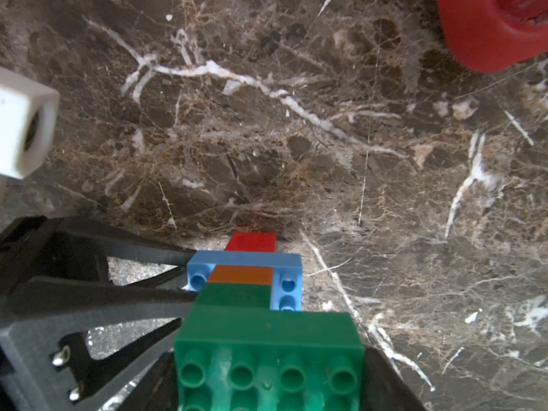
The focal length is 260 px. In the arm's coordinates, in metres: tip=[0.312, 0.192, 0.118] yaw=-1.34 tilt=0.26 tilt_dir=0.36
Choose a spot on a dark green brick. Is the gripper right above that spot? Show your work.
Dark green brick: pixel (270, 339)
Spot straight below the gripper: (271, 364)
Offset right in the image: about -0.001 m
Offset up in the image: about 0.013 m
Image right, in the arm's axes = (cos(yaw), sin(yaw)) = (cos(-1.34), sin(-1.34)) = (0.229, -0.973)
Image up, in the arm's axes = (-sin(yaw), cos(yaw)) = (0.973, 0.229)
Move = offset right * image right + offset up * image up = -0.001 * (0.229, -0.973) + 0.013 * (0.973, 0.229) = (0.012, 0.004) m
New position = tip + move = (0.312, 0.192) + (0.012, 0.004) = (0.324, 0.196) m
Length of the move = sqrt(0.012^2 + 0.004^2) = 0.013 m
Lined up (within 0.02 m)? 0.013 < 0.02, so yes
